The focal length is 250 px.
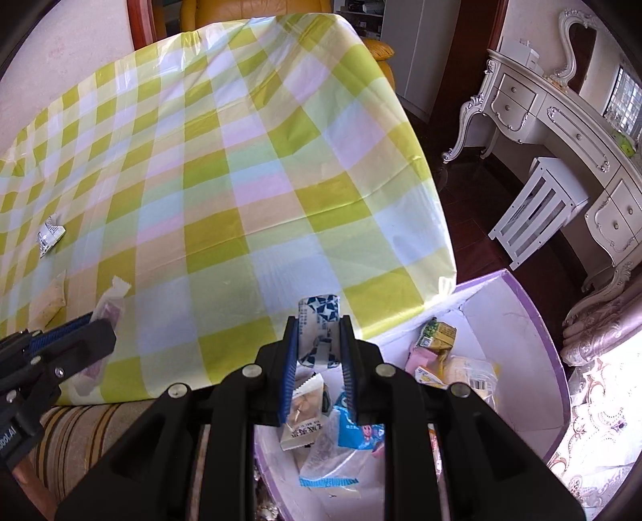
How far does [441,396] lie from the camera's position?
0.226ft

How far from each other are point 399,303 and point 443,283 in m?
0.045

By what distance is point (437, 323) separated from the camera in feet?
0.936

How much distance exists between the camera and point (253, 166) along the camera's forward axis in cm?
25.1

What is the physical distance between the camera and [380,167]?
0.212 meters

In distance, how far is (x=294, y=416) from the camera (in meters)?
0.209

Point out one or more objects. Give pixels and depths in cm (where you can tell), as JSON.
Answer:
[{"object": "checked plastic tablecloth", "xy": [225, 160], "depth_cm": 25.7}, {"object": "purple-rimmed round box", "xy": [534, 341]}]

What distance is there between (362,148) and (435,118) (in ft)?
5.030

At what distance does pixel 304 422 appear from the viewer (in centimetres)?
20.4

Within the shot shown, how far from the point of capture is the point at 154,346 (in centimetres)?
15.2

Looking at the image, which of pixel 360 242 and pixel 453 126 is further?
pixel 453 126

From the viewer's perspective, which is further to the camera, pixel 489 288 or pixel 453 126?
pixel 453 126

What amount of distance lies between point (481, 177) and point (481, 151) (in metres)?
0.269

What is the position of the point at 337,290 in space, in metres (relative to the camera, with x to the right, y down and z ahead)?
(0.013, 0.020, 0.183)

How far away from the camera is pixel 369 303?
0.179 meters

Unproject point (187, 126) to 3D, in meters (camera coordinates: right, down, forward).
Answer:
(-0.202, -0.210, 0.296)

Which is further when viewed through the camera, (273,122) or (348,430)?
(273,122)

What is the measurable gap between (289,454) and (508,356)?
11.88 inches
